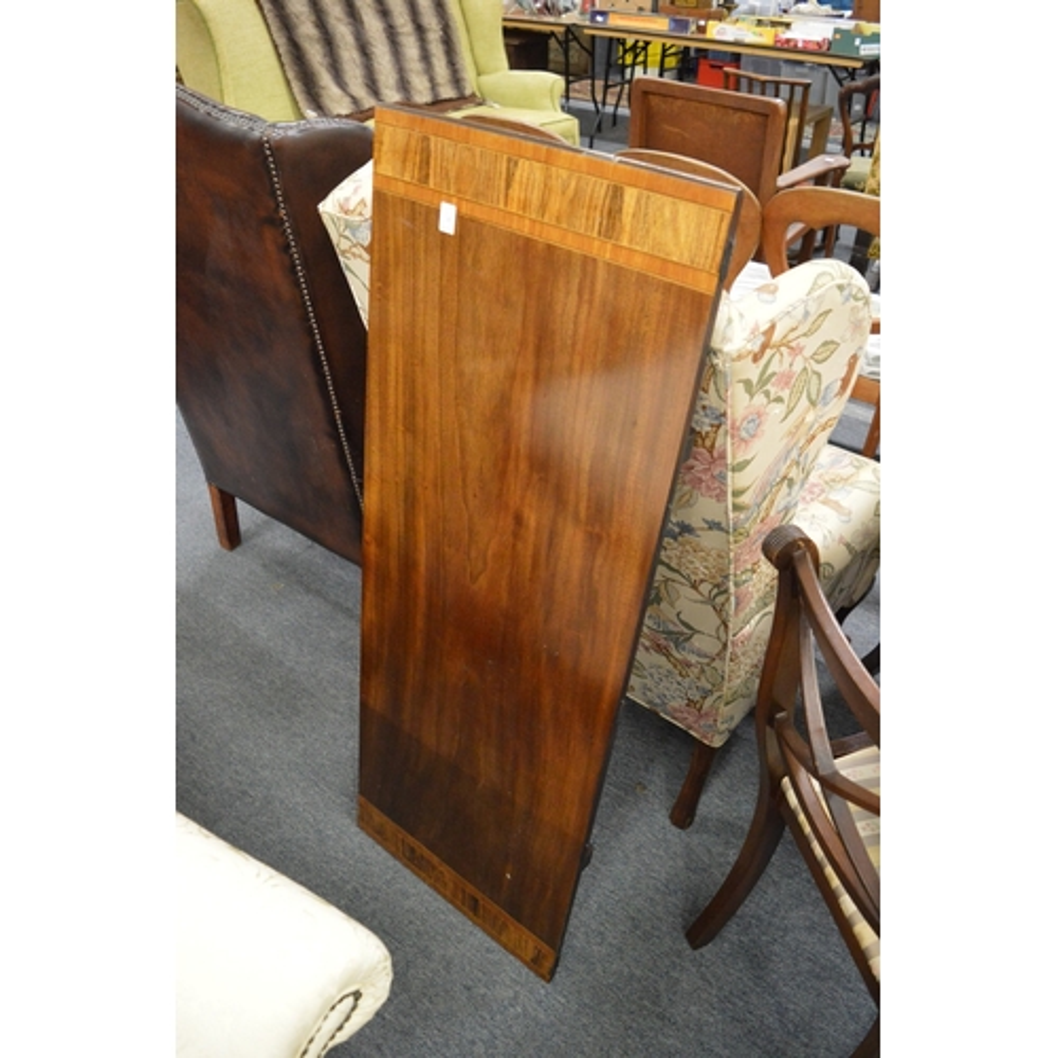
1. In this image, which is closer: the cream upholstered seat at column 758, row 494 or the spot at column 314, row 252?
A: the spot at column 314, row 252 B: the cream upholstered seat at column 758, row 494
B
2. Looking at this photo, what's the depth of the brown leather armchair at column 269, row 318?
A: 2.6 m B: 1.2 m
A
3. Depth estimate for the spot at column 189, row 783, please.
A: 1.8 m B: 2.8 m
B
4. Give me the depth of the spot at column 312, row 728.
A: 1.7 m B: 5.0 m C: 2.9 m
C
